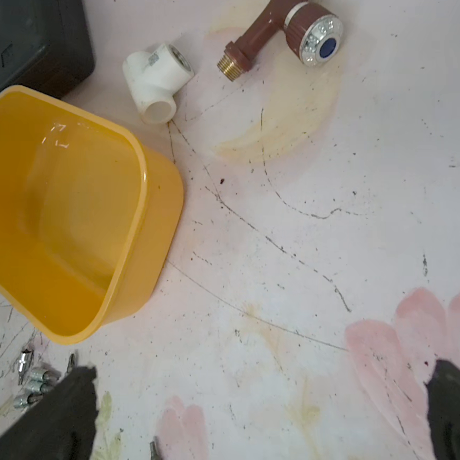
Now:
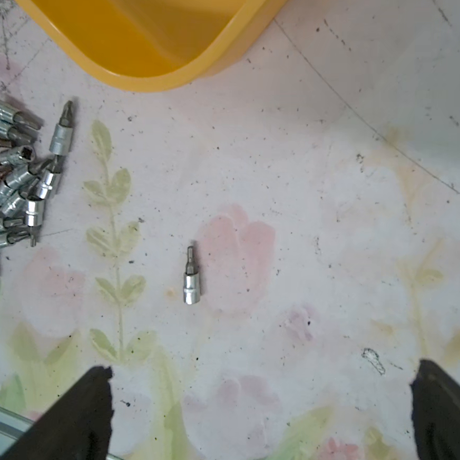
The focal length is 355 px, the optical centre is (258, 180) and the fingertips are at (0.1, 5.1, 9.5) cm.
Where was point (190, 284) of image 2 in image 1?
out of view
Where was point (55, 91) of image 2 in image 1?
[66, 350]
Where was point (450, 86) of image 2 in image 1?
[270, 265]
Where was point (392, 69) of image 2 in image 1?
[236, 267]
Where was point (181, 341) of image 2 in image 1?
out of view
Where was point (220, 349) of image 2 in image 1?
out of view
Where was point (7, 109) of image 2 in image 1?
[39, 372]
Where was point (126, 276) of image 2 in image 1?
out of view
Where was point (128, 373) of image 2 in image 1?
out of view
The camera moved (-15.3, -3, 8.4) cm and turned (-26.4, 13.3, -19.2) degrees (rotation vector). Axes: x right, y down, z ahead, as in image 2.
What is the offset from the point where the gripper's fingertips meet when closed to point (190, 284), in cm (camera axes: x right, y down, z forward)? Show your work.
In image 1: out of view, so can't triangulate
Estimated depth ~ 22.2 cm
Right of the camera ~ -4.2 cm
Down from the camera ~ 6.1 cm
Offset = (right, down, depth) - fingertips = (-4.2, 6.1, 22.2) - (0.1, 5.1, 9.5) = (-4.3, 1.0, 12.7) cm
Would the fingertips close on that exact spot? no
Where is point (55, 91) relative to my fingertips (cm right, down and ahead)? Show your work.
In image 1: (66, 350)
Lens distortion: small
With the camera's turn undone = (66, 350) rotated by (26.4, -13.3, 19.2) degrees = (-63, 98)
Parallax in x = -63 - 55 = -118 px
Pixels from centre = -63 - 258 = -321 px
Depth = (focal length * move right - pixels from centre * move ahead) / parallax = (355 * (-15.3) - (-321) * 8.4) / (-118) = (-5431.5 - (-2696.4)) / (-118) = -2735.1 / (-118) = 23.2 cm
Right of the camera ~ -13.3 cm
Down from the camera ~ -5.4 cm
Offset = (right, down, depth) - fingertips = (-13.3, -5.4, 23.2) - (0.1, 5.1, 9.5) = (-13.4, -10.5, 13.7) cm
Would the fingertips close on that exact spot? no
